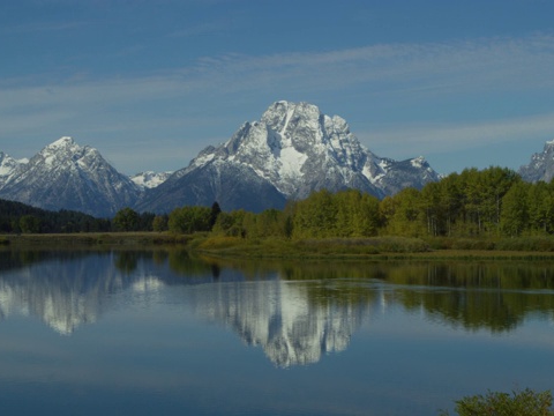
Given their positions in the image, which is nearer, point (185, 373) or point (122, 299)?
point (185, 373)

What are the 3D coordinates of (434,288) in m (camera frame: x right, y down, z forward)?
(14.71, 7.51, 70.45)

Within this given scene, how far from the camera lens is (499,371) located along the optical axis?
37.0m

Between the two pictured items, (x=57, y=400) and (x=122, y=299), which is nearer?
(x=57, y=400)

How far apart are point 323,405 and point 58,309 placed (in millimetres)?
36295

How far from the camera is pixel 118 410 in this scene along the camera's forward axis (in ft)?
98.3

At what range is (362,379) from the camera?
1386 inches

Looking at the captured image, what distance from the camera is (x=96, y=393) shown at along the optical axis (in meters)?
32.7

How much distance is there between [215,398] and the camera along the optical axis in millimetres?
31837

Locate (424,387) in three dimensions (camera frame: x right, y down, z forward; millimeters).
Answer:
(6556, 8010, 33597)

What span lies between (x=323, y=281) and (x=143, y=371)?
44403 millimetres

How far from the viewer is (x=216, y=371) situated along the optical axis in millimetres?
36997

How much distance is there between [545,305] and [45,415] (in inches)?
1645

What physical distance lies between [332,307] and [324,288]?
1428 cm

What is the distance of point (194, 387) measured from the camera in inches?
1321

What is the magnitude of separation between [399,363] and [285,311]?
1948cm

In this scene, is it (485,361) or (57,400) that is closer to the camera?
(57,400)

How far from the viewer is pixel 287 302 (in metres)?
62.3

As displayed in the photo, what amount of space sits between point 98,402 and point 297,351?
14.0 metres

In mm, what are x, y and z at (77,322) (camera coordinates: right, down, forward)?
(-14347, 8283, 53208)

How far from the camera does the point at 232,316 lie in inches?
2195

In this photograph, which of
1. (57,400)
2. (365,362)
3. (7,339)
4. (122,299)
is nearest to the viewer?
(57,400)

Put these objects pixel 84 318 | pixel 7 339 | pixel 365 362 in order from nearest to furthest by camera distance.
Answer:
pixel 365 362, pixel 7 339, pixel 84 318
